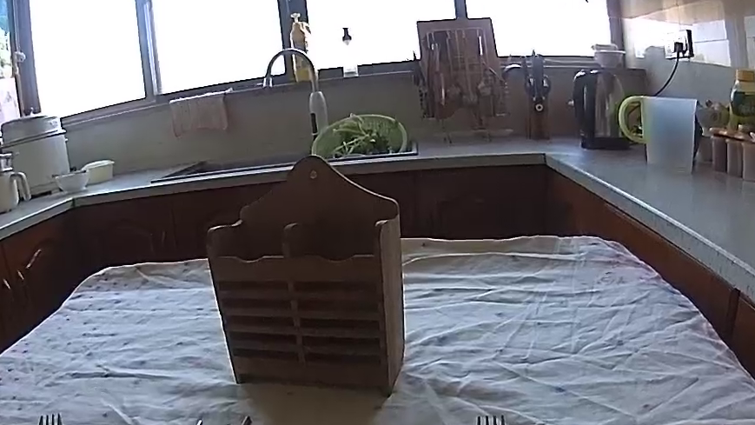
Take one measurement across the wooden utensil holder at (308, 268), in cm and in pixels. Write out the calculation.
Physical size ≈ 19.0 cm
Edge pixels: (301, 160), (308, 383)
Size in the image = √((308 - 301)² + (383 - 160)²) = 223 px
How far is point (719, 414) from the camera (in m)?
0.31
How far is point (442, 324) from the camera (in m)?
0.53
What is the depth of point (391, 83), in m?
1.82
